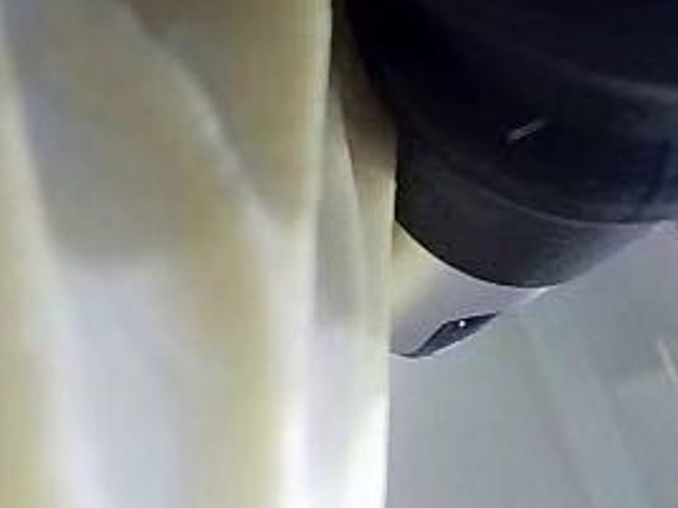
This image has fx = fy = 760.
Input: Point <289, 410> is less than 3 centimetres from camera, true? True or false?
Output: false
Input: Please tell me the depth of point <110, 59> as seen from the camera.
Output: 6.7 centimetres
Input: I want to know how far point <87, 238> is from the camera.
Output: 6.4 centimetres
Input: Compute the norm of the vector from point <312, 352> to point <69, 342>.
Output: 2.5 centimetres
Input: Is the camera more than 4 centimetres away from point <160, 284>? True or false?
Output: true
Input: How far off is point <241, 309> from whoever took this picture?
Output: 6.8 centimetres
